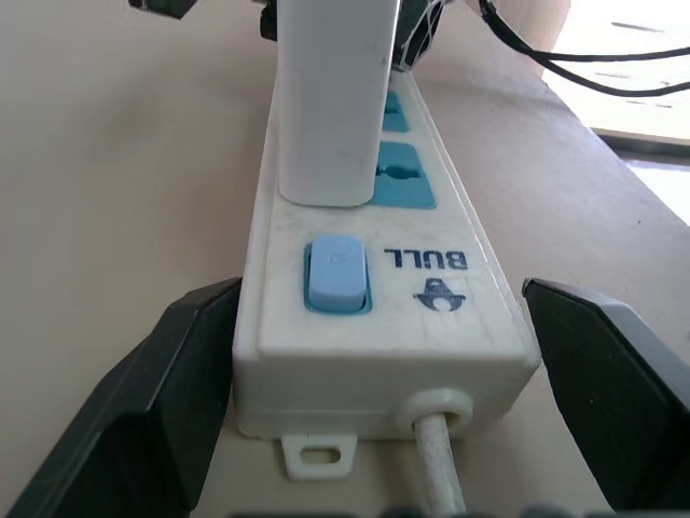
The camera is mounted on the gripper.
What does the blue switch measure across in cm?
1.1cm, roughly.
